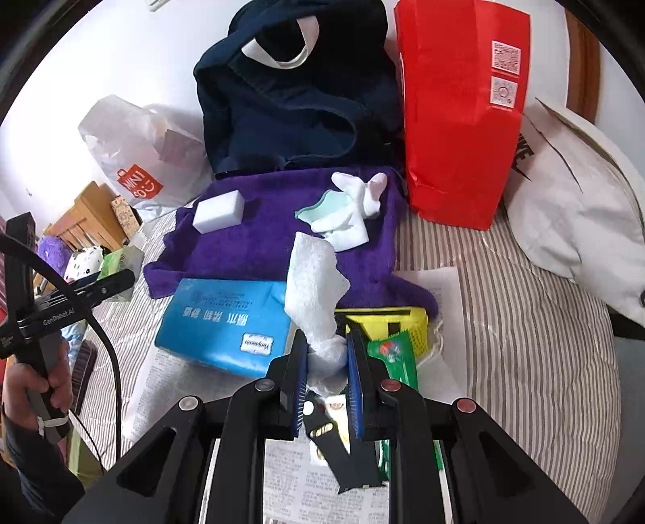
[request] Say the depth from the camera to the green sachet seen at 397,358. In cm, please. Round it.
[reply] 19 cm
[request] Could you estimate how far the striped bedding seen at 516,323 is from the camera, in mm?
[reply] 201 mm
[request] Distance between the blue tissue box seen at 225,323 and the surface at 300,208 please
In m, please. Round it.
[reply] 0.21 m
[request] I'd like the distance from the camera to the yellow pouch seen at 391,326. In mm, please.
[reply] 209 mm
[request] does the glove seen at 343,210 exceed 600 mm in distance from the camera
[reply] No
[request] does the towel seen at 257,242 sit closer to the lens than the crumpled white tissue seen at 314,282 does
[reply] No
